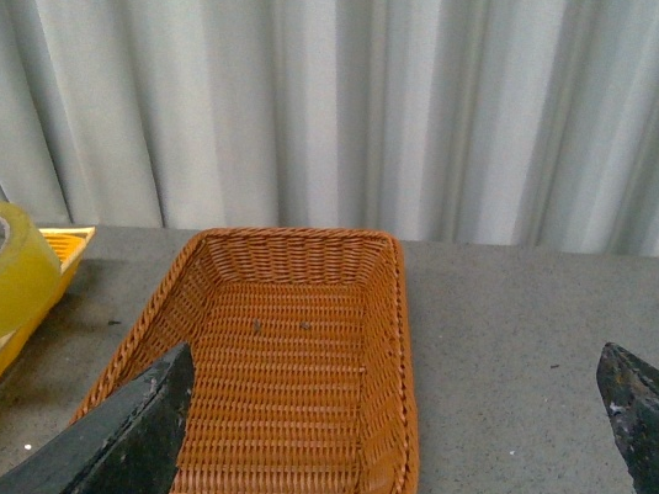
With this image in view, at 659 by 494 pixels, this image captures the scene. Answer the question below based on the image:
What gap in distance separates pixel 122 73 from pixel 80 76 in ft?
0.159

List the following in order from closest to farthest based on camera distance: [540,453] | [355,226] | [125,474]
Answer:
[125,474], [540,453], [355,226]

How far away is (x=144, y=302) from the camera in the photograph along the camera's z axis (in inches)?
22.96

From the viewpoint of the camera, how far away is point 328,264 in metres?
0.586

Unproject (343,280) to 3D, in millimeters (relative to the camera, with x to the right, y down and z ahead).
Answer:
(17, 40, 589)

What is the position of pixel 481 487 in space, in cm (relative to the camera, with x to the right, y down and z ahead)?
(11.6, 18.5, 37.1)

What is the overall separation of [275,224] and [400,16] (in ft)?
1.080

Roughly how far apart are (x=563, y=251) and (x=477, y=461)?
42.9 centimetres

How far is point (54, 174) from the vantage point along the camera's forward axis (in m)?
0.723

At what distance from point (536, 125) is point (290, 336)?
1.306 ft

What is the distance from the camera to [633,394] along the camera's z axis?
0.282 feet

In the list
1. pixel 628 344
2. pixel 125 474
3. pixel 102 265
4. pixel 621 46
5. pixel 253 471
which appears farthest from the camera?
pixel 102 265

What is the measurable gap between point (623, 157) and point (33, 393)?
71.2cm

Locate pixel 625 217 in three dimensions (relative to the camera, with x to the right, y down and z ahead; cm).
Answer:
(41.5, -4.1, 67.0)

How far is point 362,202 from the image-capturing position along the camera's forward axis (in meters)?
0.728

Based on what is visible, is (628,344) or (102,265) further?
(102,265)

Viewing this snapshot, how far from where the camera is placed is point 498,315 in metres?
0.551

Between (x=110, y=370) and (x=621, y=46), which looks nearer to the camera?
(x=110, y=370)

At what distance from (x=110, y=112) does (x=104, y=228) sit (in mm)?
187

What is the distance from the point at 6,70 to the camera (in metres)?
0.626

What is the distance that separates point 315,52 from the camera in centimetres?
59.5

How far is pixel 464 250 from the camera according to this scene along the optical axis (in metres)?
0.682

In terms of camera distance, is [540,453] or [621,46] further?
[621,46]
